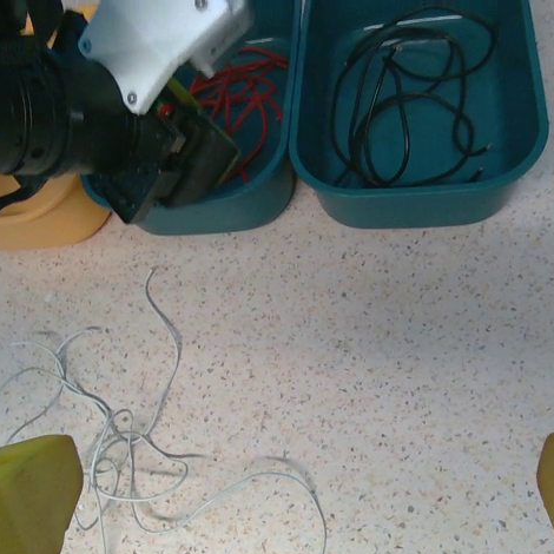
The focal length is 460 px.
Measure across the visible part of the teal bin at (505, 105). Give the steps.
Real size ≈ 16.3 cm
Edge pixels: (292, 114), (546, 114)
Apparent size = 546 - 292 = 254 px
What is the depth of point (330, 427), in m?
0.30
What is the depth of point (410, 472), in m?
0.28
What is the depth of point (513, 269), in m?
0.31
